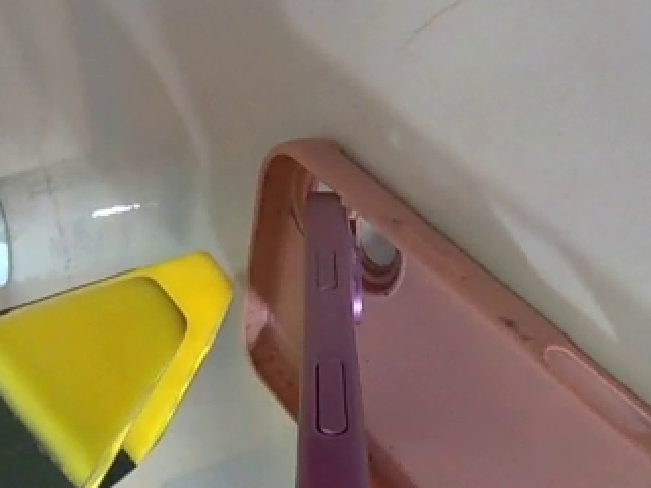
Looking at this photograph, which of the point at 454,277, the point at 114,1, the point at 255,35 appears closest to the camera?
the point at 454,277

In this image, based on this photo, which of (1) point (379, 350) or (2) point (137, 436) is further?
(2) point (137, 436)

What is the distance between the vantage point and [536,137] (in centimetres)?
14.3

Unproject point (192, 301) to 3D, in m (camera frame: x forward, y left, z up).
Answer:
(0.219, 0.036, -0.016)

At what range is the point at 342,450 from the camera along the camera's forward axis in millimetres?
86

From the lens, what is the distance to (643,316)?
132 millimetres

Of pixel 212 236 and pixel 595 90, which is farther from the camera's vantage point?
pixel 212 236

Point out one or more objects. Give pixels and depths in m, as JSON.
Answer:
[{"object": "pink case", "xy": [556, 474], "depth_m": 0.142}]

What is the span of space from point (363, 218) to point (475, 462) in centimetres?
5.6

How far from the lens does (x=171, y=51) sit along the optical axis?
0.819 feet

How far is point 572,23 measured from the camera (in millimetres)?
132

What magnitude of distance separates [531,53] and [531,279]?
0.04 metres

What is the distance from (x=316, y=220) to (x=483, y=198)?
0.03 m

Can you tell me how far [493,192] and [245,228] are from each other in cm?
9.9

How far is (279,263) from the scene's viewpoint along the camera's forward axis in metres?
0.21

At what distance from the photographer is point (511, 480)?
153mm

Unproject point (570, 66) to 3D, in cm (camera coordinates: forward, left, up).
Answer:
(13.4, -4.0, 2.9)

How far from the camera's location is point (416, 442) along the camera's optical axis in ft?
0.58
